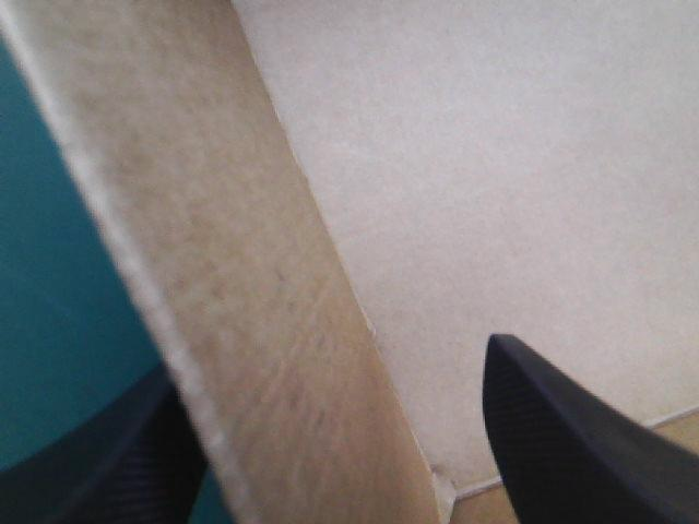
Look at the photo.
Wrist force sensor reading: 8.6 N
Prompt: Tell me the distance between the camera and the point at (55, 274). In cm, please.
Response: 16.9 cm

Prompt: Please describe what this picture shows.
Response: The picture is a close view of a brown, cardboard-like wall running diagonally beside a pale, flat surface, with a teal area on the left and dark gripper fingers at the bottom.

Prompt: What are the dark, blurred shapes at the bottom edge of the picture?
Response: They appear to be the fingers of the gripper.

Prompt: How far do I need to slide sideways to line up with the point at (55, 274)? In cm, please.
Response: Left by 9.1 cm

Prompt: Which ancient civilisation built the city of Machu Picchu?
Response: The Inca civilisation

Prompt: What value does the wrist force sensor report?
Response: 8.6 N

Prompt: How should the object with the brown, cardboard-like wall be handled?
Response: Grip the wall gently to avoid creasing it.

